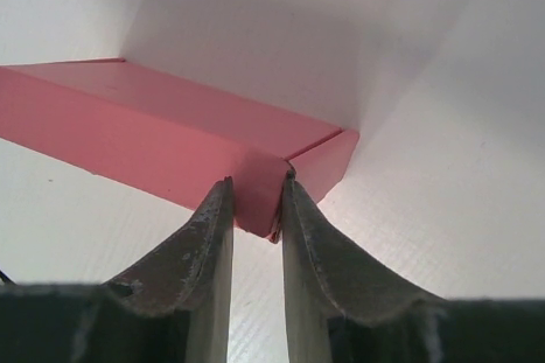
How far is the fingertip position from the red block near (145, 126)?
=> 4.4 cm.
